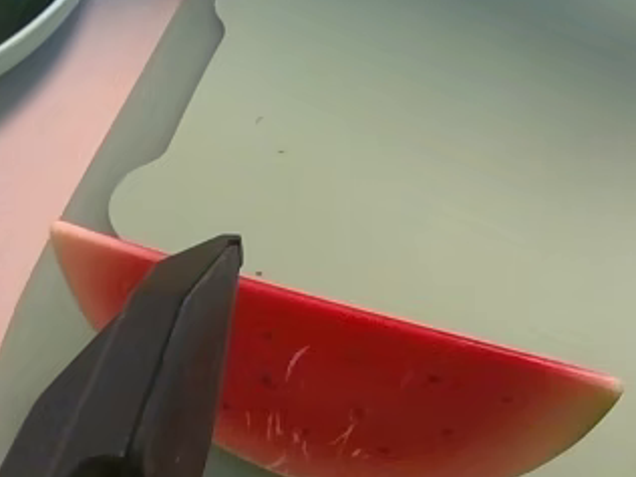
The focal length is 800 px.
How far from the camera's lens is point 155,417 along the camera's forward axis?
0.086 m

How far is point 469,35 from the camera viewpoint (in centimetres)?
31.1

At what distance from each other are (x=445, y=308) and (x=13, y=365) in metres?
0.130

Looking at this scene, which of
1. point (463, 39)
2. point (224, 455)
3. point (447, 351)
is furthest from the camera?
point (463, 39)

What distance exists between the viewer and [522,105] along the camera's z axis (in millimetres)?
289

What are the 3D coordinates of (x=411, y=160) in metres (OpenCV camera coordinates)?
(0.033, -0.028, 0.278)

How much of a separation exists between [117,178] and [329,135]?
0.074 m

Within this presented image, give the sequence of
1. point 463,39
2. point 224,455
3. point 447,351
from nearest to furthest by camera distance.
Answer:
point 447,351
point 224,455
point 463,39

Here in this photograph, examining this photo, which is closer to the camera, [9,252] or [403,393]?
[403,393]

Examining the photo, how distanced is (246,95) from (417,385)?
0.543ft

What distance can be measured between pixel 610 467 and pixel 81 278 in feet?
0.485

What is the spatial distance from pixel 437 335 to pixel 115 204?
0.152m

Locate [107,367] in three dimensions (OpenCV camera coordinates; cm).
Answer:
(-2.3, 1.4, 9.2)

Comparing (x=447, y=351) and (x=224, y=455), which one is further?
(x=224, y=455)

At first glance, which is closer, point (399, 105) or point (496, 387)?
point (496, 387)

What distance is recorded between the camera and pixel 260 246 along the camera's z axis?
26.2cm

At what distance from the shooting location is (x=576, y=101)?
289mm

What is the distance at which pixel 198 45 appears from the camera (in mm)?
310

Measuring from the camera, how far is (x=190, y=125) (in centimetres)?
28.9

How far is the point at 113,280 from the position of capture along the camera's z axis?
0.175m

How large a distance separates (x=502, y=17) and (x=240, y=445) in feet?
0.679

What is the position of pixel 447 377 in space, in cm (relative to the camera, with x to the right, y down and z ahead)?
(2.6, 2.8, 15.7)

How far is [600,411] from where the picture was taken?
0.152 meters
